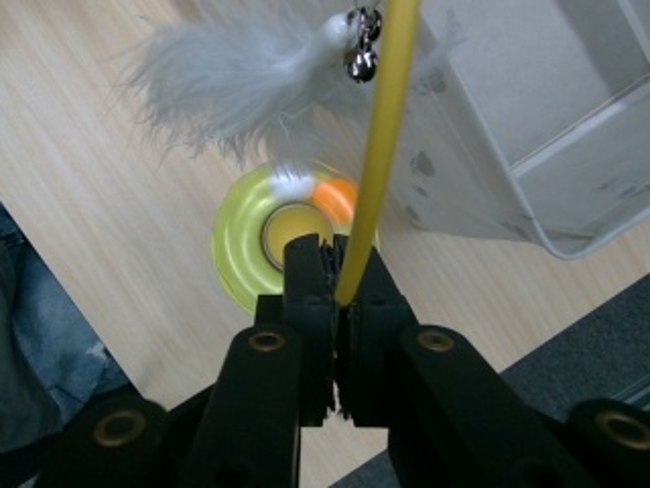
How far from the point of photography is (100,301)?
396mm

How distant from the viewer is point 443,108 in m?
0.241

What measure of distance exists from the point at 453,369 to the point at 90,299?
0.405 m

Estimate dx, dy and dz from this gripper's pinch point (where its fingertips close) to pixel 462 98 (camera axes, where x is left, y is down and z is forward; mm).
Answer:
(-68, -78, 111)

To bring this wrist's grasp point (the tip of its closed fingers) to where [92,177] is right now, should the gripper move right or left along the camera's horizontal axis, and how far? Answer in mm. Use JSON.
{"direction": "left", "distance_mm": 213}

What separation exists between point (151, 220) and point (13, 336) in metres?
0.189

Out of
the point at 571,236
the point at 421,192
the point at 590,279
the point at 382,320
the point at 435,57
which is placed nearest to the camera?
the point at 382,320

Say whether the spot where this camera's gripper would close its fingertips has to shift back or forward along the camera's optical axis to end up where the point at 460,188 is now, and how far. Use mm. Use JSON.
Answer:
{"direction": "forward", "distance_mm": 170}

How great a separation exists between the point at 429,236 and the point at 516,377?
86.1 centimetres

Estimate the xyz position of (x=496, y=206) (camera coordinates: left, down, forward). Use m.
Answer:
(-0.095, -0.021, 0.254)

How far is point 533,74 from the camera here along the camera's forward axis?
1.397ft

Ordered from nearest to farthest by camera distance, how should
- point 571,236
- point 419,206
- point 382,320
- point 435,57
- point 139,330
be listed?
1. point 382,320
2. point 435,57
3. point 571,236
4. point 419,206
5. point 139,330

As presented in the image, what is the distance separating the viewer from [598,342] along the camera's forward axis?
114.0 centimetres

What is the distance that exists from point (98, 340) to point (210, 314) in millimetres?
134

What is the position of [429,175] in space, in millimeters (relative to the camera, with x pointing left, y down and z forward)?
(-71, -47, 311)

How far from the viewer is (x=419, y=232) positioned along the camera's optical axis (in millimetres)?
427

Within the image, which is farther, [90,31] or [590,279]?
[590,279]

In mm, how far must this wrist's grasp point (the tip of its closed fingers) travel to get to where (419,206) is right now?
275

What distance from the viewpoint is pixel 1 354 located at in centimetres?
39.6

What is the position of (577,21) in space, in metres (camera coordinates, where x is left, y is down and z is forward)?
(-0.232, -0.206, 0.426)

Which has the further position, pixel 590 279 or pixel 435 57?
pixel 590 279

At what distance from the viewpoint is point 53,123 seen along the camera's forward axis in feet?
1.246

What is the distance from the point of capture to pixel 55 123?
38.0cm

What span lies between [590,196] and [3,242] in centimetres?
49.8

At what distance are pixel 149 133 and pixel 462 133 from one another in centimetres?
28.0

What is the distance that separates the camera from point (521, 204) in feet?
0.760

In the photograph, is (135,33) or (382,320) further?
(135,33)
